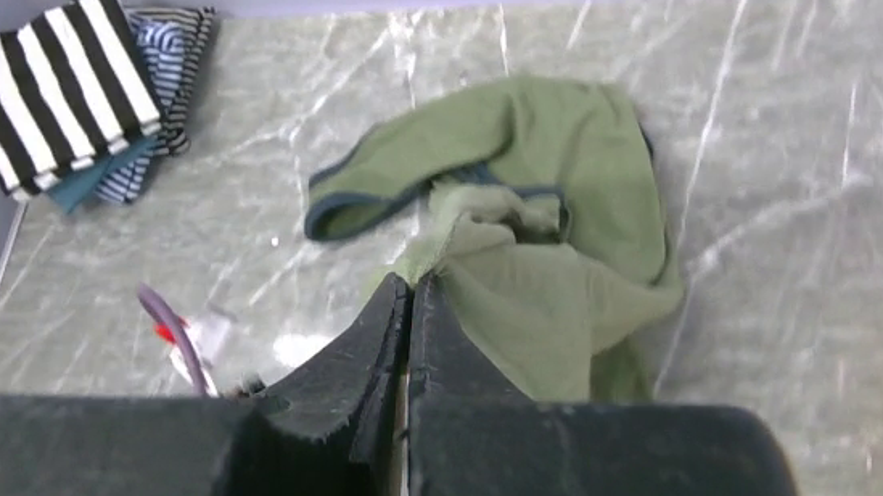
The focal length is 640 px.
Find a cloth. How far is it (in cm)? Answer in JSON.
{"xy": [557, 152], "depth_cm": 56.2}
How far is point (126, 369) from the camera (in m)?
0.63
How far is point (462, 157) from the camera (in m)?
0.59
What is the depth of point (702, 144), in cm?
57.6
